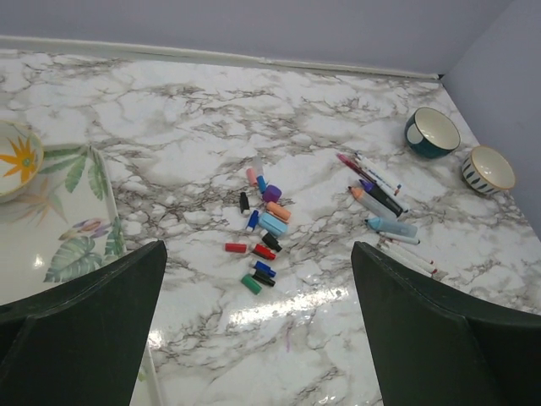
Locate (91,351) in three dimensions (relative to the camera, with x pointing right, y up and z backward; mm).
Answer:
(-49, -39, -89)

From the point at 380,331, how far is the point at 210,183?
17.69 inches

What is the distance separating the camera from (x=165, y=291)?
1.425 feet

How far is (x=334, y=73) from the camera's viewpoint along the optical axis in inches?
30.62

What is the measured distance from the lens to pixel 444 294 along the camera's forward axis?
86 millimetres

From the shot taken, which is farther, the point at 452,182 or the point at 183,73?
the point at 452,182

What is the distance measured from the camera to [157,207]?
0.486m

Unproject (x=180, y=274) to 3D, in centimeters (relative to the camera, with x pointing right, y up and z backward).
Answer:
(-12.6, -9.2, -45.0)

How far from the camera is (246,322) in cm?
44.6

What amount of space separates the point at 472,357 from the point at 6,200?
49.6 centimetres

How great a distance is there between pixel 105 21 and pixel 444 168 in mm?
735

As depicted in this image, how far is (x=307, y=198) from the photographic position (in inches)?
22.68

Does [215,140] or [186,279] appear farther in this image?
[215,140]

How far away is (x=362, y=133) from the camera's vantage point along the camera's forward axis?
2.309 feet

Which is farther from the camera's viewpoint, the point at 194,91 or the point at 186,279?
the point at 194,91

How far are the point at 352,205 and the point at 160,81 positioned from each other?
419 millimetres

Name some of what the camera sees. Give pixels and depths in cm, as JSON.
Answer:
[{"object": "leaf-patterned tray", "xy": [80, 220], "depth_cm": 43.8}]

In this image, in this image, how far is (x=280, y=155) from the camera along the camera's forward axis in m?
0.605
